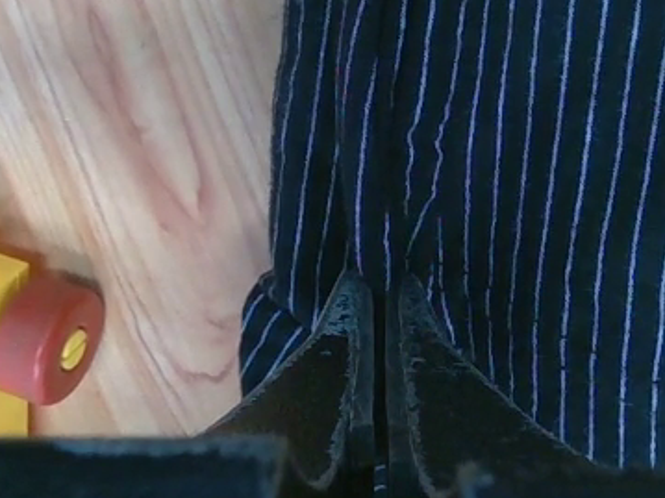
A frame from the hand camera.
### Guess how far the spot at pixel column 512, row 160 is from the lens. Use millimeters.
139mm.

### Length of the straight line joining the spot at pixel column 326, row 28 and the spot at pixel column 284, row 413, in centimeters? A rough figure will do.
8cm.

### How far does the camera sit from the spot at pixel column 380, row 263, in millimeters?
148mm.

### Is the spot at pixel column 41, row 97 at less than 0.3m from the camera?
Yes.

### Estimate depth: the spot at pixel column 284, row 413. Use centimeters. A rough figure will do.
8cm.

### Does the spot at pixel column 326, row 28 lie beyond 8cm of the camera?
Yes.

